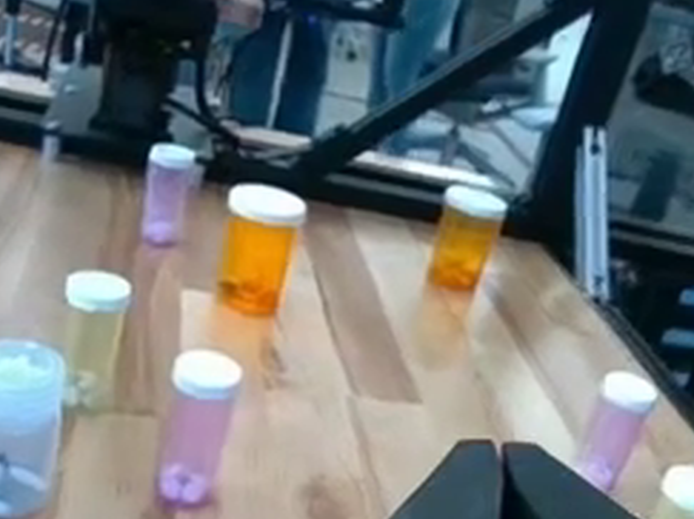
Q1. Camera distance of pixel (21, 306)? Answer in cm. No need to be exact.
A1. About 52 cm

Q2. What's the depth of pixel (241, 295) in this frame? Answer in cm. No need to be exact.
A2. About 58 cm

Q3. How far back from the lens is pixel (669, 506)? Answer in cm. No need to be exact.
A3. About 38 cm

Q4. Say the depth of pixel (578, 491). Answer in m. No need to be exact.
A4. About 0.09 m

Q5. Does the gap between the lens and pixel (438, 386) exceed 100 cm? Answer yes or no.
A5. No

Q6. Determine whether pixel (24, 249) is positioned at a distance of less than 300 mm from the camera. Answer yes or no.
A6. No

